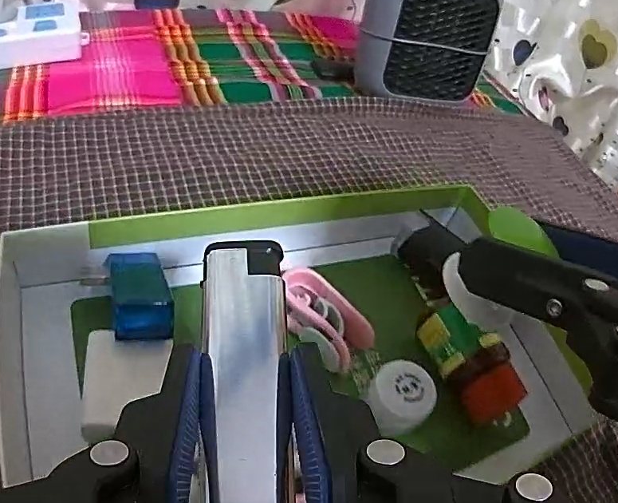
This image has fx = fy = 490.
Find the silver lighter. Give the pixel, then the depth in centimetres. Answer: 242,374, 12 centimeters
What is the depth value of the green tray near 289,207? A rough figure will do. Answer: The camera is 22 centimeters from the green tray near 289,207.
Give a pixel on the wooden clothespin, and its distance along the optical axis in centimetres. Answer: I can't answer that: there isn't a wooden clothespin in the photo.
